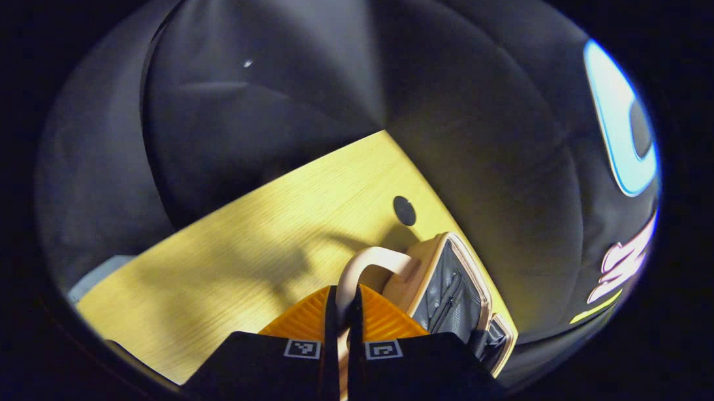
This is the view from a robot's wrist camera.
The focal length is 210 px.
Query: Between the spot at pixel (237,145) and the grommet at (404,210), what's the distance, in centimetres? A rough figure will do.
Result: 33
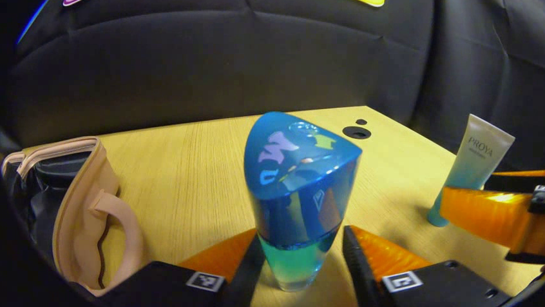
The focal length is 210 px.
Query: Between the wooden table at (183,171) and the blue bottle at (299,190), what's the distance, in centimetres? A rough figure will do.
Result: 25
